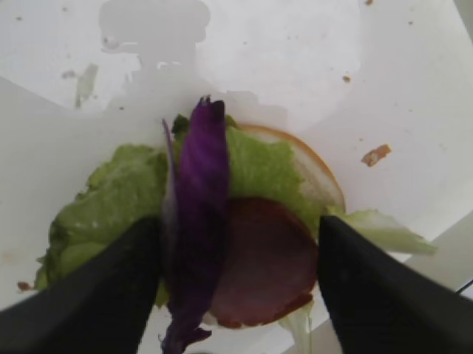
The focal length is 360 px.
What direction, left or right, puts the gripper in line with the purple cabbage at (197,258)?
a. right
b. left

b. left

